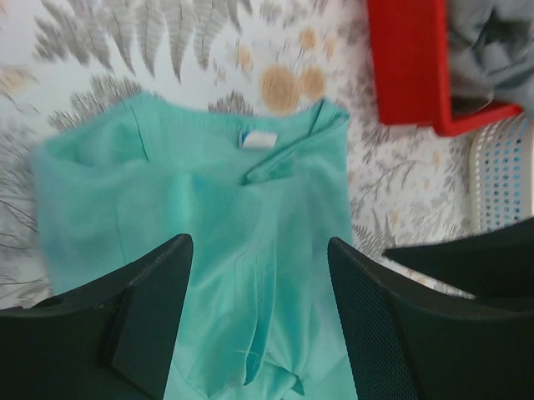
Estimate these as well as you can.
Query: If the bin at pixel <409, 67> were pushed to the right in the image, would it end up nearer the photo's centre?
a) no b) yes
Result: a) no
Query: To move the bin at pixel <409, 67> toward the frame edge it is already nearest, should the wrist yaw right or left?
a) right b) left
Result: b) left
